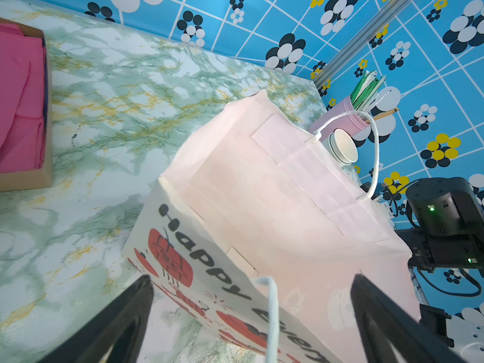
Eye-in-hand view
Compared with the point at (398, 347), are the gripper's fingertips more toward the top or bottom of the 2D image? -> top
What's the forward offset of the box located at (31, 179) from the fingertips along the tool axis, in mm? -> 151 mm
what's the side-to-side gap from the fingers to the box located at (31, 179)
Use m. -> left: 0.258 m
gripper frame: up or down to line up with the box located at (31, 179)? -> down
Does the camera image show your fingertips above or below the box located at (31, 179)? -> below
